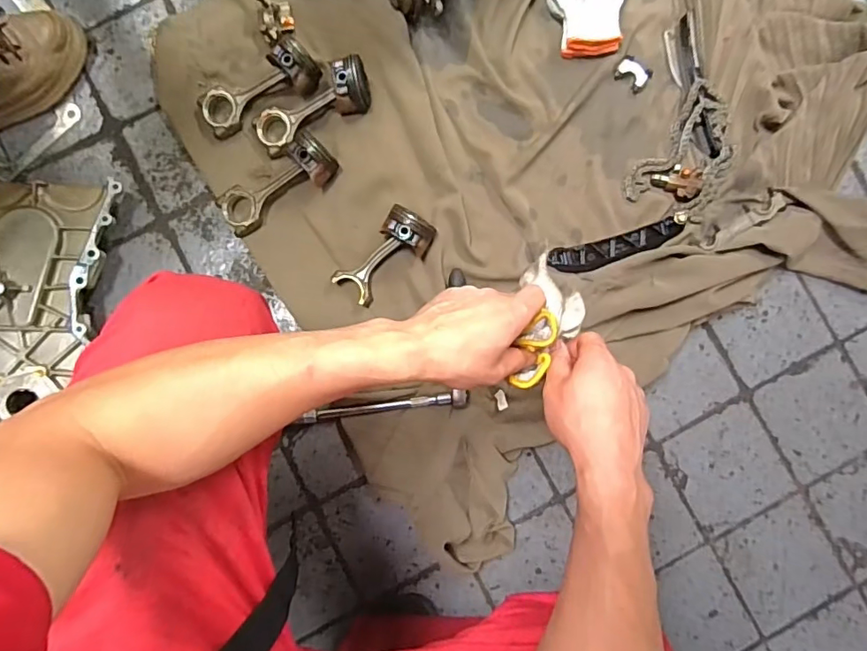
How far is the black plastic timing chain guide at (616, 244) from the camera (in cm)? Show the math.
Endpoints: (548, 265), (684, 227)
Actual span ≈ 20.6 cm
Span in pixels = √((684 - 548)² + (265 - 227)²) = 141 px
Focal length ≈ 510 px
Depth = focal length × actual span / span in pixels = 510 × 20.6 / 141 = 74.5 cm
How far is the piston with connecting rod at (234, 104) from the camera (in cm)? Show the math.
Endpoints: (208, 127), (310, 55)
Actual span ≈ 17.8 cm
Span in pixels = √((310 - 208)² + (127 - 55)²) = 125 px
Depth = focal length × actual span / span in pixels = 510 × 17.8 / 125 = 72.6 cm
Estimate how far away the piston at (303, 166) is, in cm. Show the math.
Endpoints: (229, 226), (325, 147)
Actual span ≈ 17.7 cm
Span in pixels = √((325 - 229)² + (226 - 147)²) = 124 px
Depth = focal length × actual span / span in pixels = 510 × 17.7 / 124 = 72.8 cm
